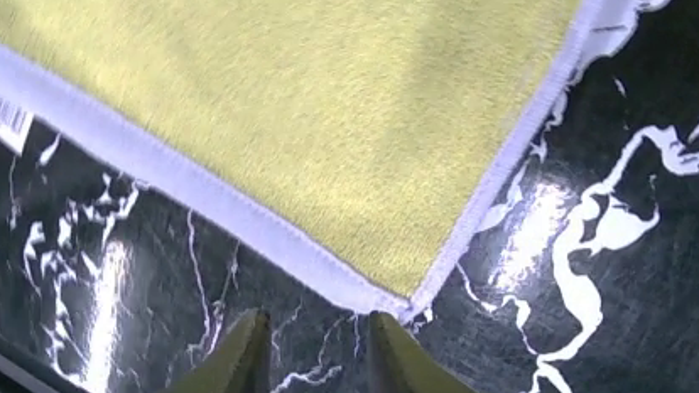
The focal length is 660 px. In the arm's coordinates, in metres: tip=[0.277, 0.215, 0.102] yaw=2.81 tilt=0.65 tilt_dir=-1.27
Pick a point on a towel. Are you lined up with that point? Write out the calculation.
Towel: at (316, 31)
Going straight down, the gripper lands at: (423, 215)
Error right in the picture ≈ -0.038 m
Error up in the picture ≈ 0.059 m
Picture right, in the arm's axes = (cos(yaw), sin(yaw)) = (cos(2.81), sin(2.81)) = (-0.946, 0.326)
Picture up, in the arm's axes = (-sin(yaw), cos(yaw)) = (-0.326, -0.946)
Move = error right × picture right + error up × picture up = -0.038 × (-0.946, 0.326) + 0.059 × (-0.326, -0.946) = (0.017, -0.068) m
Target = tip + move = (0.277, 0.215) + (0.017, -0.068) = (0.294, 0.147) m
Distance to move = √(0.017² + (-0.068)²) = 0.070 m
Lined up (within 0.02 m)? 0.070 ≥ 0.02, so no
